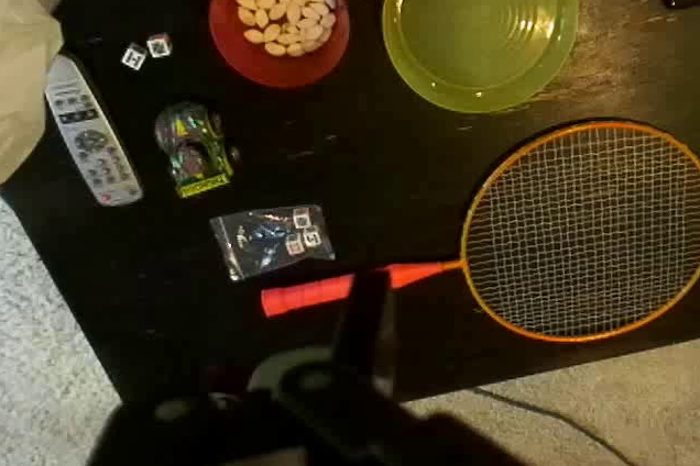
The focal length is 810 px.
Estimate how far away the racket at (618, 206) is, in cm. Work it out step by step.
Real span ≈ 29.8 cm
Opposite edges: (494, 318), (685, 146)
Span in the image = sqrt((685 - 494)^2 + (318 - 146)^2) = 257 px
Depth = focal length * real span / span in the image = 810 * 29.8 / 257 = 93.9 cm
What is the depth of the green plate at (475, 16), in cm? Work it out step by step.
Real span ≈ 18.5 cm
Opposite edges: (383, 16), (577, 16)
Span in the image = 577 - 383 = 194 px
Depth = focal length * real span / span in the image = 810 * 18.5 / 194 = 77.2 cm
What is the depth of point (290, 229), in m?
0.866
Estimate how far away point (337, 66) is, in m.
0.783
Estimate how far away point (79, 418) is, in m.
1.517
